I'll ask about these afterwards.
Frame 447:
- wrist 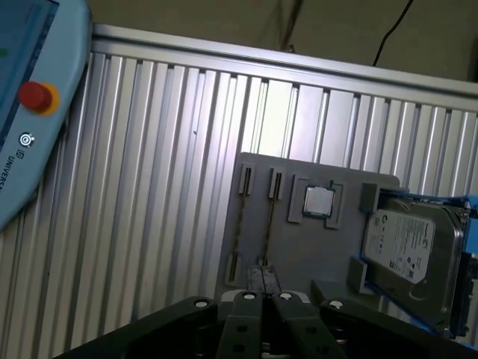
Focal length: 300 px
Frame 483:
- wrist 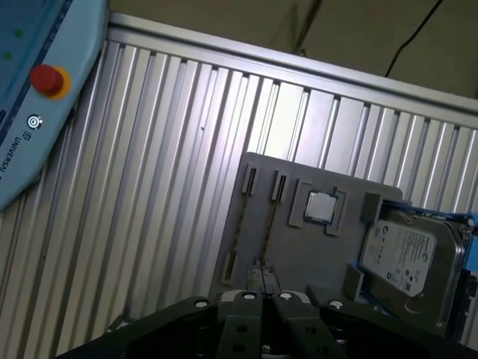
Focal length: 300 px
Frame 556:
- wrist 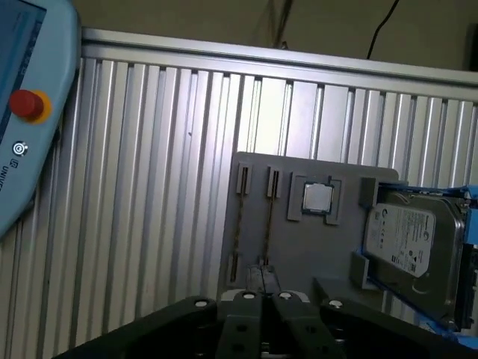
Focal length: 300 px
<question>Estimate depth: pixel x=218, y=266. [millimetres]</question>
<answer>370 millimeters</answer>
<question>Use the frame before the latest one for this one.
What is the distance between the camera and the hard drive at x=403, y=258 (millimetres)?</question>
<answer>281 millimeters</answer>
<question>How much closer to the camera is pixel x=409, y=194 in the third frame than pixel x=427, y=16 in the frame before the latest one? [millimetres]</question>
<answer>811 millimeters</answer>
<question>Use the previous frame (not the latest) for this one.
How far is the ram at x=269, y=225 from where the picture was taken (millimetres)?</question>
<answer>362 millimeters</answer>
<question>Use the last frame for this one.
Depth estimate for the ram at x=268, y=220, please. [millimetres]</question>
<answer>361 millimeters</answer>
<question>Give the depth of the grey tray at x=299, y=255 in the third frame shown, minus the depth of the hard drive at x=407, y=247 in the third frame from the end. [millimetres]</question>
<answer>87 millimeters</answer>
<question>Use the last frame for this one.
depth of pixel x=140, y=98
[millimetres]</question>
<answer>364 millimeters</answer>
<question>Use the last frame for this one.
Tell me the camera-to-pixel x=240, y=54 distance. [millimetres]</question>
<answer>363 millimeters</answer>
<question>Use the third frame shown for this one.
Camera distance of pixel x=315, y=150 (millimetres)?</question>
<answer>367 millimeters</answer>
